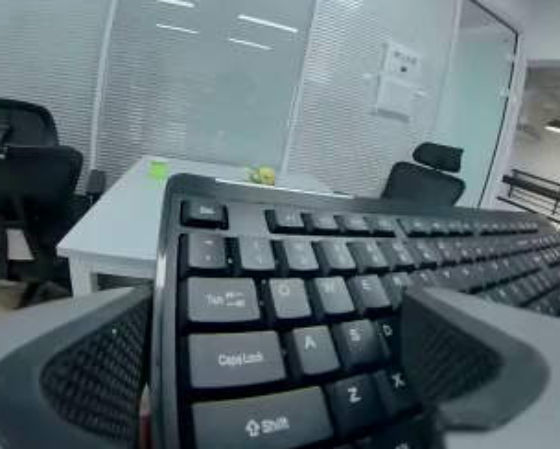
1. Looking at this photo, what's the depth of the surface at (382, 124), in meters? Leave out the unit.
1.61
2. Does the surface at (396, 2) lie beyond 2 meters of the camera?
No.
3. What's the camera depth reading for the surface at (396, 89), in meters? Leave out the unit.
1.53
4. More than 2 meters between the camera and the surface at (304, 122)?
No.
